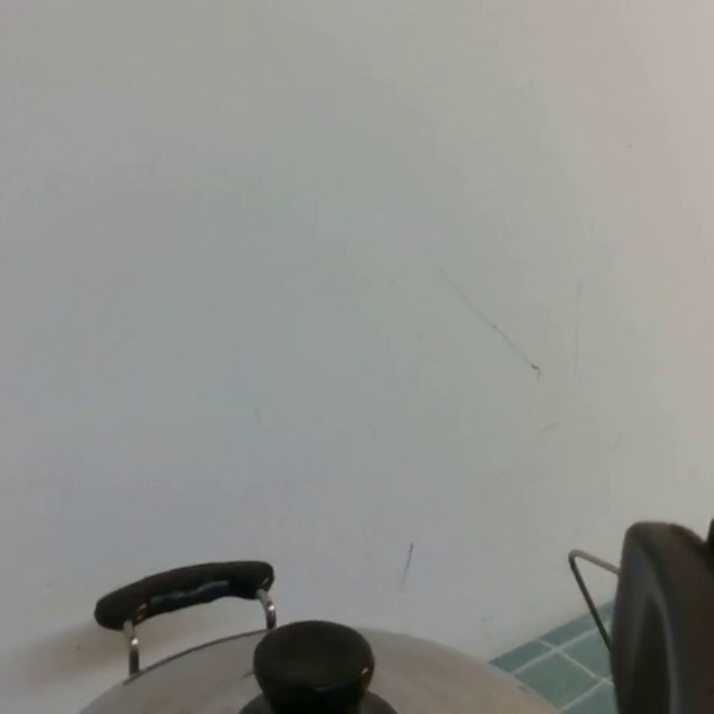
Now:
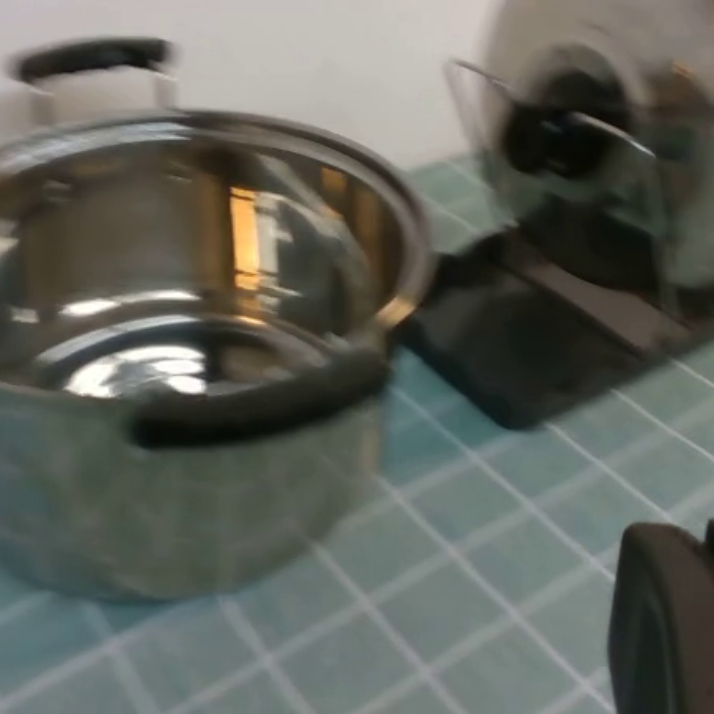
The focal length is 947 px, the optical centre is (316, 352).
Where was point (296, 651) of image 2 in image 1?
out of view
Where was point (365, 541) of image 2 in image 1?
out of view
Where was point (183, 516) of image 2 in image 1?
out of view
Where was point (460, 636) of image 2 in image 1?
out of view
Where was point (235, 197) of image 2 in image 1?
out of view
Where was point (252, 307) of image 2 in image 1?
out of view
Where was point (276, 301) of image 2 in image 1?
out of view
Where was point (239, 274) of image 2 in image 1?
out of view
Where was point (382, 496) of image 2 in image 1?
out of view
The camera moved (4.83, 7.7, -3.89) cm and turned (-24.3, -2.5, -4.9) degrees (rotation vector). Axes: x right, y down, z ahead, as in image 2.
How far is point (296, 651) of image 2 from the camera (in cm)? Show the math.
Match in image 1: out of view, so can't triangulate
Depth ~ 39.6 cm
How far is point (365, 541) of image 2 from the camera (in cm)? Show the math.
Match in image 1: out of view, so can't triangulate
Depth ~ 44.5 cm
